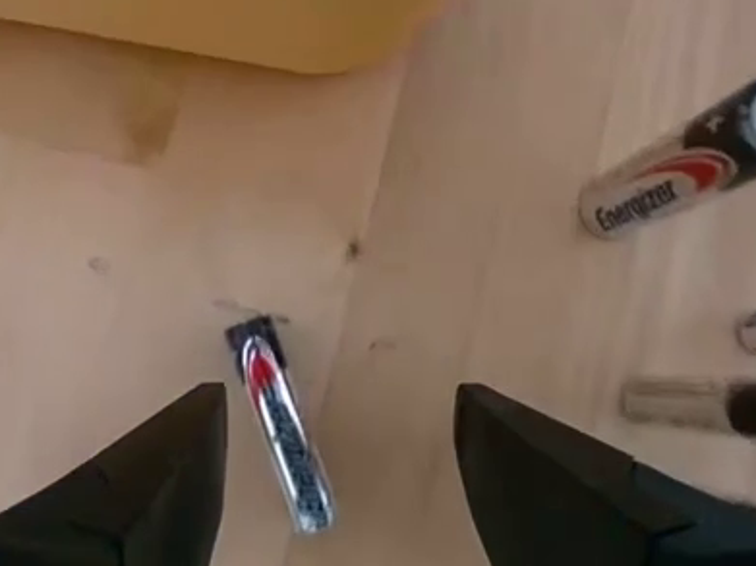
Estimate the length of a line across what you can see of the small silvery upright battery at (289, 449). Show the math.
True size ≈ 4.4 cm
Edge pixels: (246, 319), (316, 531)
Size in pixels = √((316 - 246)² + (531 - 319)²) = 223 px
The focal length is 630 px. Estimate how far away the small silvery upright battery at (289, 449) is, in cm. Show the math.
Depth = focal length · true size / size in pixels = 630 · 4.4 / 223 = 12.4 cm
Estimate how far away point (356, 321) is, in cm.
13.2
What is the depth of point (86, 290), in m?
0.129
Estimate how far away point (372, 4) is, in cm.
10.4
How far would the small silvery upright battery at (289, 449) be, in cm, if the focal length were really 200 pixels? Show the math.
Depth = focal length · true size / size in pixels = 200 · 4.4 / 223 = 3.9 cm
